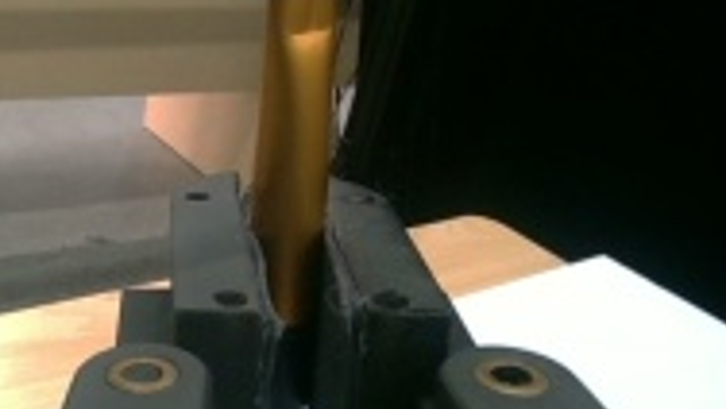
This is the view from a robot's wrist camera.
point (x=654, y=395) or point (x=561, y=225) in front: point (x=654, y=395)
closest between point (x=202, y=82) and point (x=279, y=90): point (x=279, y=90)
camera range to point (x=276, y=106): 92mm
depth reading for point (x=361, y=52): 1583mm
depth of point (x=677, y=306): 594mm
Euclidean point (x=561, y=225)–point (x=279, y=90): 1317mm
